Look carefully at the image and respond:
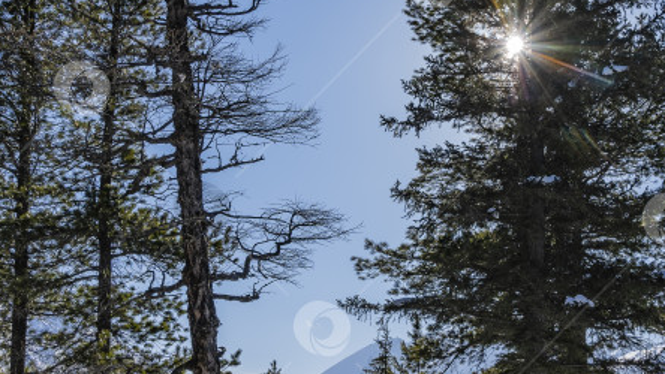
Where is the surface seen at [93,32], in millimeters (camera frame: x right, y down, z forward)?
(-2937, -1910, 8532)

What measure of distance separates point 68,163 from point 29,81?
984 millimetres

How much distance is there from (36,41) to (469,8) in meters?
7.54

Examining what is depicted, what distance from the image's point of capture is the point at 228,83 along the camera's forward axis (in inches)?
300

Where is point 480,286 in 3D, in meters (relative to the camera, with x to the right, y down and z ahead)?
(2.32, 1.56, 9.64)

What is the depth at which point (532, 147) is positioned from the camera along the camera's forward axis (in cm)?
1045

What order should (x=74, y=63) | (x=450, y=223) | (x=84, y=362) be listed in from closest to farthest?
(x=74, y=63) → (x=84, y=362) → (x=450, y=223)

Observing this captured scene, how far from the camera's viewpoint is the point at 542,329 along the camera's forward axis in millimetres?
9033

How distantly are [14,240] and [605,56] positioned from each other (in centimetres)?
977

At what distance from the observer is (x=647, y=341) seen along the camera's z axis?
973cm

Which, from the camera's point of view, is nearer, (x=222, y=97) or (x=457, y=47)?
(x=222, y=97)

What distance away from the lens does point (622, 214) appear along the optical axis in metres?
9.79

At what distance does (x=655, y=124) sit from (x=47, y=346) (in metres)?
11.3

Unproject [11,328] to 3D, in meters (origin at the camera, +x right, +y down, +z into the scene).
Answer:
(-5.70, 2.57, 11.97)

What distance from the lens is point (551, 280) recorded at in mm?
8970

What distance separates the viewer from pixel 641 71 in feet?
30.7

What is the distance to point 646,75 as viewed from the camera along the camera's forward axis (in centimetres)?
937

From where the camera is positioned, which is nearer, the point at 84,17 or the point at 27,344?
the point at 84,17

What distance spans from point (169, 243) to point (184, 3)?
3626mm

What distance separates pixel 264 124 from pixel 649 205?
6320mm

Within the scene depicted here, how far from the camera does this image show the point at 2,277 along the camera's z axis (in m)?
10.1

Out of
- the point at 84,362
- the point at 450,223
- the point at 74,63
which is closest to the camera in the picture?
the point at 74,63

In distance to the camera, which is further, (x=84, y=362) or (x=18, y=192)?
(x=18, y=192)
